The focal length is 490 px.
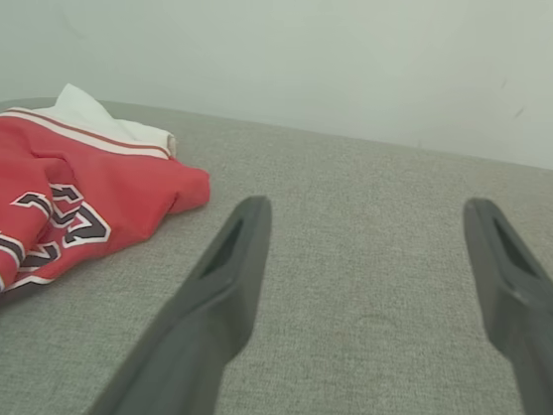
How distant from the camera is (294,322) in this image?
0.243m

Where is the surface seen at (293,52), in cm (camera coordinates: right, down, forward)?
(2.2, -19.4, 58.7)

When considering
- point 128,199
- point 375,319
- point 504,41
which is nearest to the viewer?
point 375,319

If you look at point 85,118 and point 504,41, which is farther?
point 504,41

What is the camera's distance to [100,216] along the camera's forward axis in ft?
0.877

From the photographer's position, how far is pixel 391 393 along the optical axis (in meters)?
0.212

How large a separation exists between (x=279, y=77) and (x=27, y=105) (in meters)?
0.278

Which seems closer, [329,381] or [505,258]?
[505,258]

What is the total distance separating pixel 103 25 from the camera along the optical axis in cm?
60.4

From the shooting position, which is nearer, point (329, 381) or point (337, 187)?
point (329, 381)

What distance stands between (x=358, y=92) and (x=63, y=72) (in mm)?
379

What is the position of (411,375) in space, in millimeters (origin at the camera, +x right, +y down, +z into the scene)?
(64, 80, 219)

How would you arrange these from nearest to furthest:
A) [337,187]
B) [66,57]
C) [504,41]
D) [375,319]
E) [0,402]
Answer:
[0,402], [375,319], [337,187], [504,41], [66,57]

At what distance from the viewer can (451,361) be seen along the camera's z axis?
226 millimetres

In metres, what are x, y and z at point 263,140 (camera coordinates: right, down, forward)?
(-0.010, -0.059, 0.416)

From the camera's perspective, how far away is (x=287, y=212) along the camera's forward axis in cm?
32.0

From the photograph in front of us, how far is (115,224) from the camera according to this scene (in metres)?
0.270

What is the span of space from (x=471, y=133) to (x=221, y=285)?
60.0cm

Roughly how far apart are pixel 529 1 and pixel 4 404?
1.989 ft

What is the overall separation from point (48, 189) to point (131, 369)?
23.0cm

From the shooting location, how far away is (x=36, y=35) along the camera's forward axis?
62.3 centimetres

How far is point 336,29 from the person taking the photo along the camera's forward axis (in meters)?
0.565

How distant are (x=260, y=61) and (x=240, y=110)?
0.234 ft
